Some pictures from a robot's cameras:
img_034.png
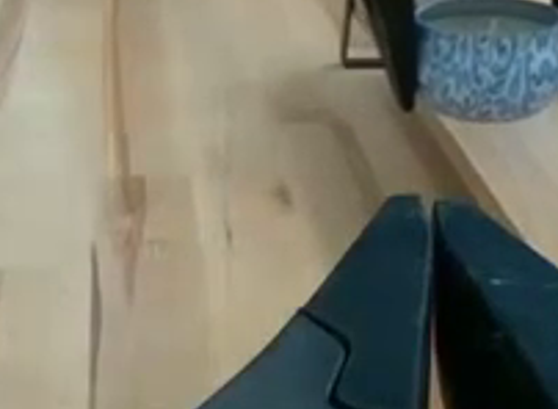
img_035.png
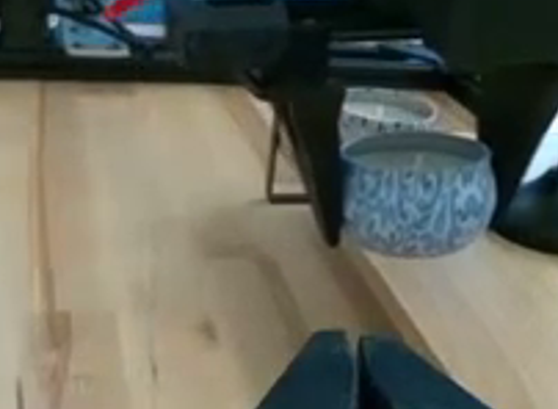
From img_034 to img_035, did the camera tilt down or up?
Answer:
Up
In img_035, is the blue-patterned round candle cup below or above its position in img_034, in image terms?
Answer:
Below
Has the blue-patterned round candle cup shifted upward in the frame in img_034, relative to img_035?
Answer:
Yes
